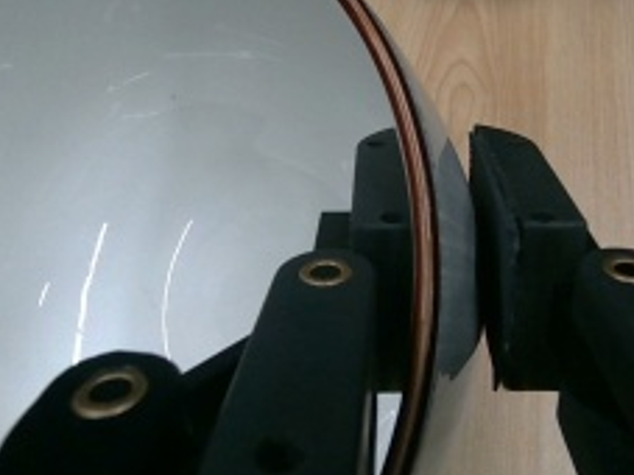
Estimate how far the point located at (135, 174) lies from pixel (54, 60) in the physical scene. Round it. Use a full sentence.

The Euclidean distance from pixel (54, 60) to the point located at (135, 174) measures 0.04 meters.

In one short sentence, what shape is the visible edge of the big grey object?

Its visible edge is a smooth, rounded curve.

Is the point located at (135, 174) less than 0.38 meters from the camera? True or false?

true

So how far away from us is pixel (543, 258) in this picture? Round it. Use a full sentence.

The estimated depth of pixel (543, 258) from the camera is 0.08 meters.

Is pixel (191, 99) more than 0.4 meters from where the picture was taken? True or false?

false

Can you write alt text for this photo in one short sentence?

A black gripper's jaws sit on either side of the copper-coloured rim of a shiny grey object above a wood-grain surface.

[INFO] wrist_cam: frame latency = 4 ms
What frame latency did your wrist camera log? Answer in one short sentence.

The logged frame latency is 4 ms.

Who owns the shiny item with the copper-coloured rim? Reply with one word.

Unknown

